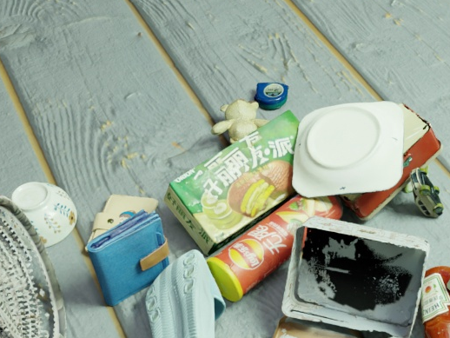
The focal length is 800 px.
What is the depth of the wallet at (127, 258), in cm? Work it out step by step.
Opposite edges: (96, 277), (164, 236)
Real size parallel to the image plane: about 10.9 cm
Size in pixels = sqrt((164 - 96)^2 + (277 - 236)^2) = 79 px
Depth = focal length * real size / size in pixels = 800 * 10.9 / 79 = 110.4 cm
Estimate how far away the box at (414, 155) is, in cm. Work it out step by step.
Opposite edges: (424, 120), (360, 220)
Real size parallel to the image plane: about 17.7 cm
Size in pixels = sqrt((424 - 360)^2 + (220 - 120)^2) = 119 px
Depth = focal length * real size / size in pixels = 800 * 17.7 / 119 = 119.0 cm
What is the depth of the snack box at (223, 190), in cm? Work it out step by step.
Opposite edges: (174, 214), (298, 123)
Real size parallel to the image plane: about 23.3 cm
Size in pixels = sqrt((298 - 174)^2 + (214 - 123)^2) = 154 px
Depth = focal length * real size / size in pixels = 800 * 23.3 / 154 = 121.0 cm
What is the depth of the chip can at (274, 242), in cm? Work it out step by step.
Opposite edges: (218, 287), (337, 198)
Real size parallel to the image plane: about 21.4 cm
Size in pixels = sqrt((337 - 218)^2 + (287 - 198)^2) = 149 px
Depth = focal length * real size / size in pixels = 800 * 21.4 / 149 = 114.9 cm
